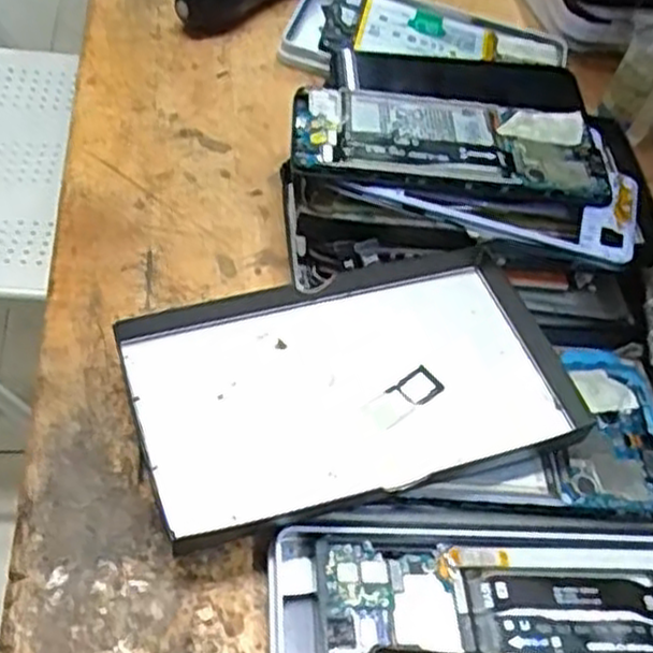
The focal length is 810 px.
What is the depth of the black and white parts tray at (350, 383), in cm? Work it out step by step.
Opposite edges: (139, 450), (546, 337)
Physical span ≈ 17.8 cm
Span in the image = sqrt((546 - 139)^2 + (450 - 337)^2) = 422 px
Distance from the camera = focal length * physical span / span in the image = 810 * 17.8 / 422 = 34.2 cm
